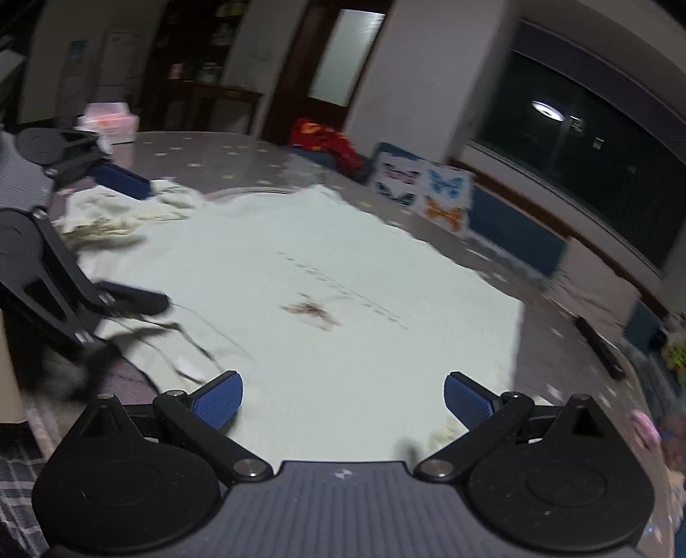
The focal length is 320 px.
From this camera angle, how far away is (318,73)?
7.970ft

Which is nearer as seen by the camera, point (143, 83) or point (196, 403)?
point (196, 403)

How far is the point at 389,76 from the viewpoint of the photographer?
189.1cm

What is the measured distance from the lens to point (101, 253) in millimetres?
211

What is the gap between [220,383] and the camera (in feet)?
0.369

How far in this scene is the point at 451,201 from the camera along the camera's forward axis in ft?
5.438

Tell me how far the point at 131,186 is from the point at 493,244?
6.339ft

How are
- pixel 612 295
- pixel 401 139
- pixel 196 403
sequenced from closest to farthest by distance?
1. pixel 196 403
2. pixel 612 295
3. pixel 401 139

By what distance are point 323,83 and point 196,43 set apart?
2197 mm

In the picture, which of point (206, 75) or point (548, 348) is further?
point (206, 75)

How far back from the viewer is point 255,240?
326mm

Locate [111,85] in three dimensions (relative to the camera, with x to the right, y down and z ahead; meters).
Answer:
(-3.357, -3.070, 2.894)

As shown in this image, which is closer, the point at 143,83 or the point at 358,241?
the point at 358,241

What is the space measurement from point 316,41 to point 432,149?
161.9 centimetres

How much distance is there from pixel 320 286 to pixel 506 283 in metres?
0.382

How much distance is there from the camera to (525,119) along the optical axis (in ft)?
6.745

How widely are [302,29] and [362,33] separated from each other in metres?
0.528

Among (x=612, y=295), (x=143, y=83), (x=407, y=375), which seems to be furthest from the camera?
(x=143, y=83)

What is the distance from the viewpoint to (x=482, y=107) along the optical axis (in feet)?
6.769

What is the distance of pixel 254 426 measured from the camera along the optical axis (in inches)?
5.99

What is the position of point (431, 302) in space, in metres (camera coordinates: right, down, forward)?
(0.097, 0.005, 0.339)

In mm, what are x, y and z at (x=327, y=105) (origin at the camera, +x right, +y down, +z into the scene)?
(-133, -1680, 2426)

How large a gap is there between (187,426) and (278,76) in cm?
308.6
